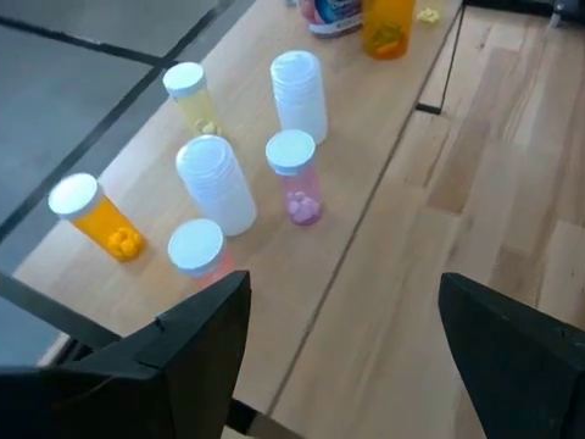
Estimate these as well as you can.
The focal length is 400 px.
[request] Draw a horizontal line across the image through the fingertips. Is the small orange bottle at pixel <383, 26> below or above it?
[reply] Above.
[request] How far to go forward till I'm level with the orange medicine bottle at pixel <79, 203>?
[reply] 4.1 inches.
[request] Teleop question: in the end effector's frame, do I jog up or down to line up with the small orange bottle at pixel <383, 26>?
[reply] Up.
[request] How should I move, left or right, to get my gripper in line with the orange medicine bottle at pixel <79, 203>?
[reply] Left.
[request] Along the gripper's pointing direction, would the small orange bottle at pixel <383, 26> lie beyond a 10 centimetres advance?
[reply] Yes.
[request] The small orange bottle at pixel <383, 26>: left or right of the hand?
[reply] Right.
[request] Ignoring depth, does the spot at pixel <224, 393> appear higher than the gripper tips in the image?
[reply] No.
